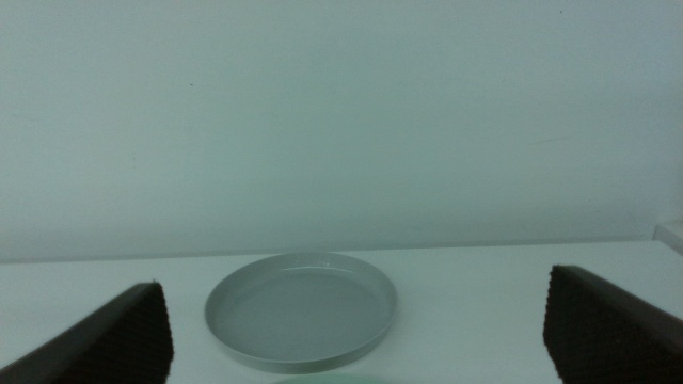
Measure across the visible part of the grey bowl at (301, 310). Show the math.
Physical size ≈ 19.0 cm
Opposite edges: (205, 313), (395, 313)
Size in the image = 395 − 205 = 190 px
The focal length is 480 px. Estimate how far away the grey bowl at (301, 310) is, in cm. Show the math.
Depth = focal length × physical size / size in the image = 480 × 19.0 / 190 = 48.0 cm
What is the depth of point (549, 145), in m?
0.655
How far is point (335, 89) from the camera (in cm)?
61.5
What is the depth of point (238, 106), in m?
0.619
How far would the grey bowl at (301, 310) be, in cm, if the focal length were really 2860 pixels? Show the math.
Depth = focal length × physical size / size in the image = 2860 × 19.0 / 190 = 286.0 cm
